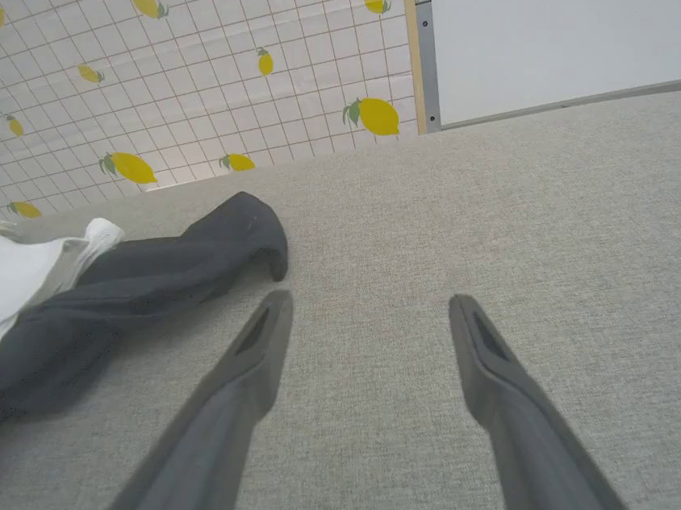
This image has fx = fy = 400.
Q: Order the point at [495, 138] and the point at [468, 107] by distance to the camera: which is closest? Answer in a sentence.
A: In the depth comparison of the point at [495, 138] and the point at [468, 107], the closer one is the point at [495, 138].
Q: Work out whether the point at [325, 346] or the point at [324, 441] is the more distant one. Answer in a sentence.
A: For the point at [325, 346] versus the point at [324, 441], the deeper object is the point at [325, 346].
Q: From where this photo was taken, how far away is the point at [553, 17]? Answer in a sentence.
A: The camera sees the point at [553, 17] at a depth of 0.910 m.
Q: Would you say the point at [47, 55] sits under 0.4 m away from the camera? Return a boolean.
A: false
